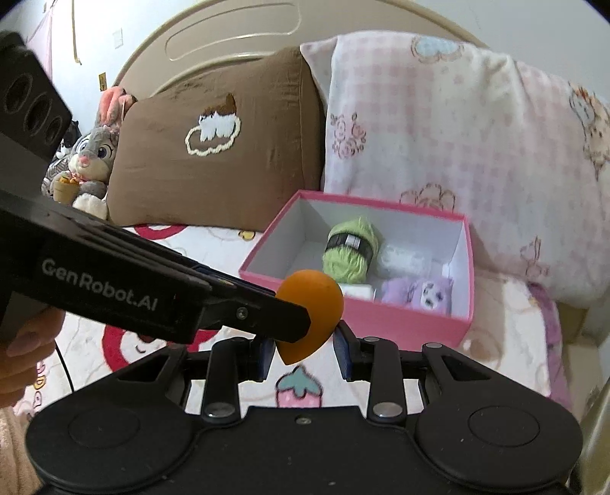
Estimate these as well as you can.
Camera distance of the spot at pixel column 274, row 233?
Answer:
I'd say 37.4 cm.
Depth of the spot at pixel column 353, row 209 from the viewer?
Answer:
Maybe 40.6 cm.
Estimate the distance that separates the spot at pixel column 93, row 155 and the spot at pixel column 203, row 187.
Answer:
roughly 40.8 cm
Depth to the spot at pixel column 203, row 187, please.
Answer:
I'd estimate 48.5 cm.
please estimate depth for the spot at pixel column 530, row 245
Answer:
Depth: 31.3 cm.
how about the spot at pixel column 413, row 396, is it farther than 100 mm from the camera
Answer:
Yep.
